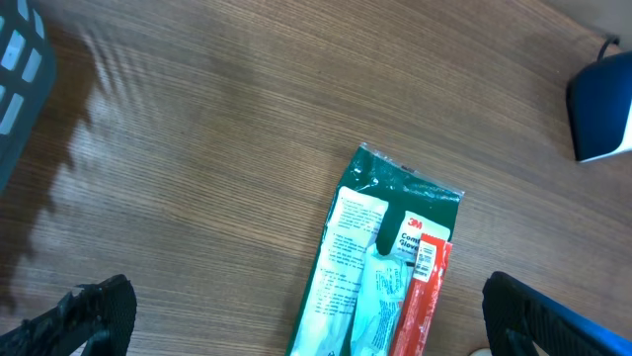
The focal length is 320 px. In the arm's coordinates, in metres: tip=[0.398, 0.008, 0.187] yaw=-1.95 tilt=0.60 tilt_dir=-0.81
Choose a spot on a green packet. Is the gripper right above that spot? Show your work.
Green packet: pixel (391, 206)
Where the gripper would land: (254, 233)
Gap right in the picture ≈ 0.130 m
Gap up in the picture ≈ 0.026 m
Picture right, in the arm's axes = (cos(yaw), sin(yaw)) = (cos(-1.95), sin(-1.95)) = (-0.370, -0.929)
Picture up, in the arm's axes = (-sin(yaw), cos(yaw)) = (0.929, -0.370)
Move = gap right * picture right + gap up * picture up = 0.130 * (-0.370, -0.929) + 0.026 * (0.929, -0.370) = (-0.024, -0.130) m
Goal = tip + move = (0.398, 0.008) + (-0.024, -0.130) = (0.374, -0.122) m
Length of the move = sqrt((-0.024)^2 + (-0.130)^2) = 0.132 m
Lined up (within 0.02 m)? 0.132 >= 0.02, so no
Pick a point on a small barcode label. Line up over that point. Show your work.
Small barcode label: pixel (427, 253)
Where the gripper would land: (254, 233)
Gap right in the picture ≈ 0.168 m
Gap up in the picture ≈ -0.021 m
Picture right, in the arm's axes = (cos(yaw), sin(yaw)) = (cos(-1.95), sin(-1.95)) = (-0.370, -0.929)
Picture up, in the arm's axes = (-sin(yaw), cos(yaw)) = (0.929, -0.370)
Move = gap right * picture right + gap up * picture up = 0.168 * (-0.370, -0.929) + (-0.021) * (0.929, -0.370) = (-0.082, -0.148) m
Goal = tip + move = (0.398, 0.008) + (-0.082, -0.148) = (0.316, -0.140) m
Length of the move = sqrt((-0.082)^2 + (-0.148)^2) = 0.169 m
Lined up before the move (within 0.02 m)? 0.169 >= 0.02, so no
